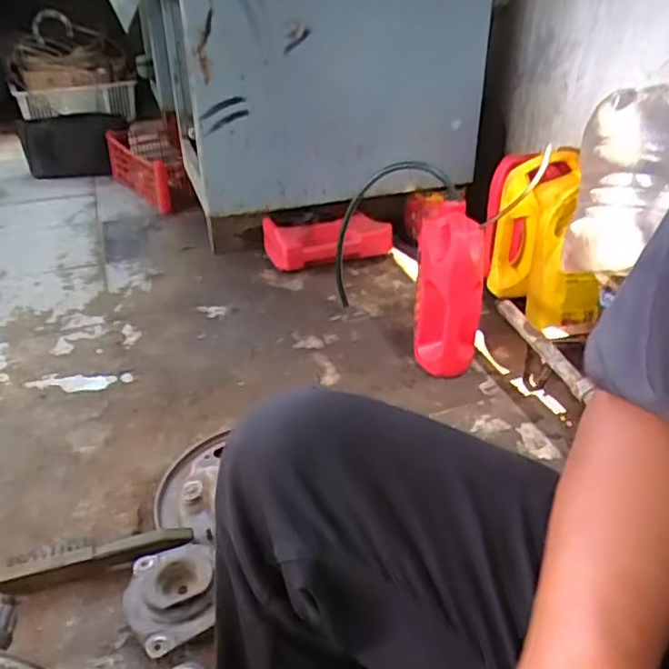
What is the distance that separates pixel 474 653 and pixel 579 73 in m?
1.199

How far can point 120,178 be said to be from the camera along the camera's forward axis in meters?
1.964

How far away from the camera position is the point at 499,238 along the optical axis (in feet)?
4.173

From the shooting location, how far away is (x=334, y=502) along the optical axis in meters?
0.376

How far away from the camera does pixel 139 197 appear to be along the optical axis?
1.828 meters

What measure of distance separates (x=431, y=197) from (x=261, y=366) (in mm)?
622

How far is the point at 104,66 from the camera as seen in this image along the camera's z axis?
2409mm

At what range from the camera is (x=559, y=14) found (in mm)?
1285

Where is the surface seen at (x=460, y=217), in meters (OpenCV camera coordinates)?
(0.214, -0.199, 1.103)

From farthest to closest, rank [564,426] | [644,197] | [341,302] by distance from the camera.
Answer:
[341,302]
[564,426]
[644,197]

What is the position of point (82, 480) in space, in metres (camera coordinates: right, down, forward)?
(-0.381, 0.221, 0.981)

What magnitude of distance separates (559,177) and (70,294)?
1.070 m

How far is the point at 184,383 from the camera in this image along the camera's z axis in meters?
1.168

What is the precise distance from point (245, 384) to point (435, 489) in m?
0.813

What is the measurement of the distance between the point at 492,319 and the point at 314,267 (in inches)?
16.68

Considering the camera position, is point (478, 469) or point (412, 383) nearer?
point (478, 469)

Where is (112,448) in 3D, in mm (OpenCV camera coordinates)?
(-358, 184, 1045)

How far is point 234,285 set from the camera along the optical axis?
56.55 inches

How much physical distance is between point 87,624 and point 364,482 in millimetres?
575

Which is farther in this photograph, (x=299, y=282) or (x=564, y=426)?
(x=299, y=282)

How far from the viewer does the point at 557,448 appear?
3.315 feet

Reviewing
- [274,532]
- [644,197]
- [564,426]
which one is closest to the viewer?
[274,532]
